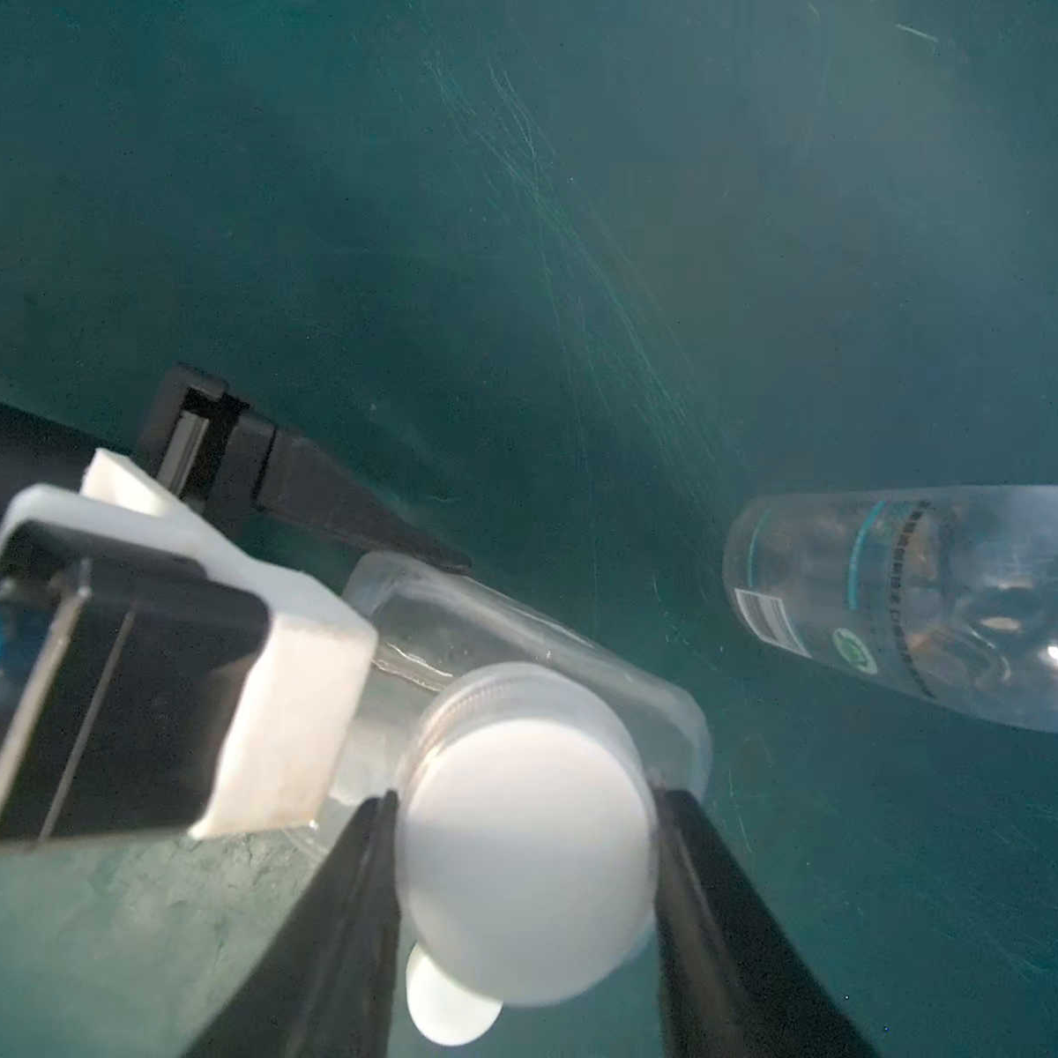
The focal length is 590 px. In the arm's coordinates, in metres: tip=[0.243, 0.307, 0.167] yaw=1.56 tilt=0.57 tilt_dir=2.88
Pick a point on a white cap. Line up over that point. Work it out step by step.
White cap: at (521, 881)
Going straight down, the gripper lands at: (507, 834)
Error right in the picture ≈ 0.000 m
Error up in the picture ≈ -0.002 m
Picture right, in the arm's axes = (cos(yaw), sin(yaw)) = (cos(1.56), sin(1.56)) = (0.011, 1.000)
Picture up, in the arm's axes = (-sin(yaw), cos(yaw)) = (-1.000, 0.011)
Move = error right × picture right + error up × picture up = 0.000 × (0.011, 1.000) + (-0.002) × (-1.000, 0.011) = (0.002, 0.000) m
Goal = tip + move = (0.243, 0.307) + (0.002, 0.000) = (0.245, 0.307) m
Distance to move = √(0.002² + 0.000²) = 0.002 m
Lined up already (within 0.02 m)? 0.002 < 0.02, so yes
